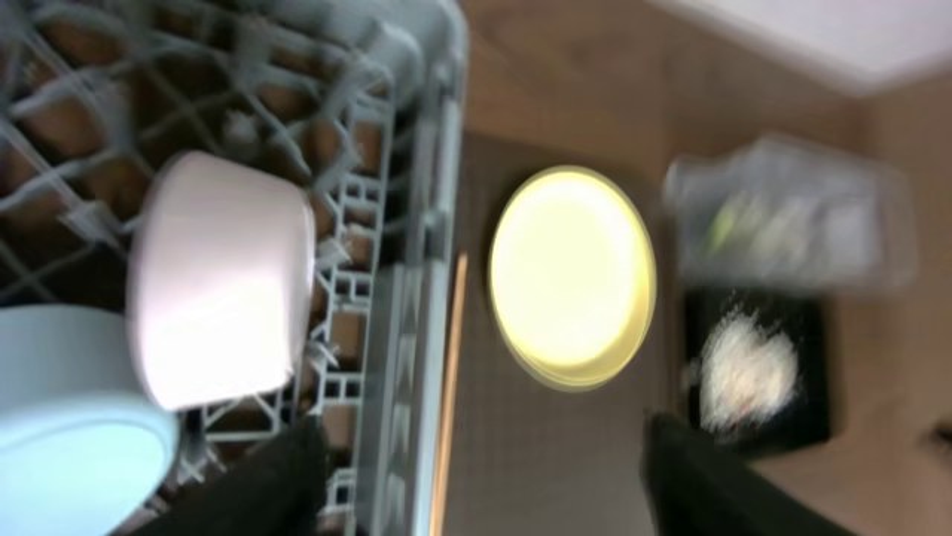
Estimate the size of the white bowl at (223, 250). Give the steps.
Actual size ~ 10.7 cm
Opposite edges: (208, 402), (233, 163)
Size in pixels = sqrt((233 - 208)**2 + (402 - 163)**2) = 240 px
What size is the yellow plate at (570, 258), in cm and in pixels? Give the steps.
Actual size ~ 19.7 cm
Opposite edges: (572, 167), (572, 389)
Size in pixels = 389 - 167 = 222 px
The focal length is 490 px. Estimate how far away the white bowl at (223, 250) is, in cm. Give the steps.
Depth = focal length * actual size / size in pixels = 490 * 10.7 / 240 = 21.8 cm
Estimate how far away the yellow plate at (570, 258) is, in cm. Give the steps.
Depth = focal length * actual size / size in pixels = 490 * 19.7 / 222 = 43.5 cm
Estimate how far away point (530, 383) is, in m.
0.411
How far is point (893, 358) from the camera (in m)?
0.780
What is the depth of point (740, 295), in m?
0.576
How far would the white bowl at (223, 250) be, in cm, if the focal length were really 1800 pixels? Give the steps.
Depth = focal length * actual size / size in pixels = 1800 * 10.7 / 240 = 80.2 cm
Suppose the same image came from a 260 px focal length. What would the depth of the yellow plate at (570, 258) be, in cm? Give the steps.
Depth = focal length * actual size / size in pixels = 260 * 19.7 / 222 = 23.1 cm
